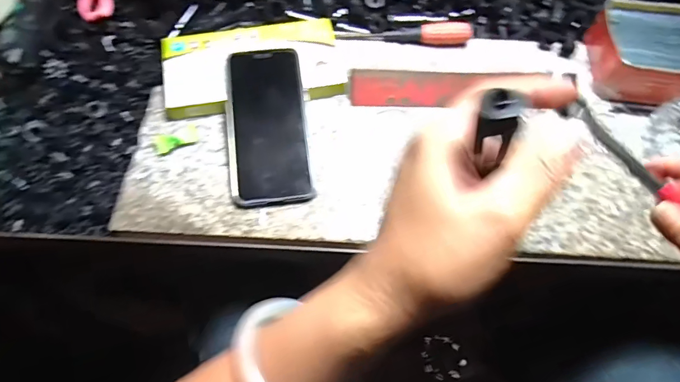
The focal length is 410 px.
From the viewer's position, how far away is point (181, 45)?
0.436 meters

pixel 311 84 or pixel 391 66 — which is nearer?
pixel 311 84

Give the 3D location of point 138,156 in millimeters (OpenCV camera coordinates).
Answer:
(-194, -33, 400)

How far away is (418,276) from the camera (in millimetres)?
162

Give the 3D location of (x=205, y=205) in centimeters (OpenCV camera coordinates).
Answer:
(-12.2, 1.3, 37.4)

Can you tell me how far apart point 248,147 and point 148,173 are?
0.098m

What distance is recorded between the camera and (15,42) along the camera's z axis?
378 mm

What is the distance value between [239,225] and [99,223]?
130mm

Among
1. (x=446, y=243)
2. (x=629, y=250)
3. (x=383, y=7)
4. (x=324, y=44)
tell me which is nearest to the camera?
(x=446, y=243)

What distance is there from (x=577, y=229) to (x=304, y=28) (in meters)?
0.336

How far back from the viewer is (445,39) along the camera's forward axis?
0.461 m

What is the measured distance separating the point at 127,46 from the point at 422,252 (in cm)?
43.0

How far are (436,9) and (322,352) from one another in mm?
448

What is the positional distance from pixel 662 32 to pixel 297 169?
428mm

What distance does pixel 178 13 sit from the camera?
473 millimetres

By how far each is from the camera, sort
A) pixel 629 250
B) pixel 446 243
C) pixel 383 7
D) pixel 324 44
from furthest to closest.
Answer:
pixel 383 7, pixel 324 44, pixel 629 250, pixel 446 243

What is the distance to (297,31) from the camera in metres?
0.442

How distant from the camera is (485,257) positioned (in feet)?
0.513

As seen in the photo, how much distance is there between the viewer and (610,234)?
0.372 metres

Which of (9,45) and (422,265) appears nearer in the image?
(422,265)

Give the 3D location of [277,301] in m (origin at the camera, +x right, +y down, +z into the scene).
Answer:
(-0.033, 0.058, 0.218)

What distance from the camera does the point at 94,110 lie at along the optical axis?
42.7 centimetres

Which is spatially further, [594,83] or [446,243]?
[594,83]
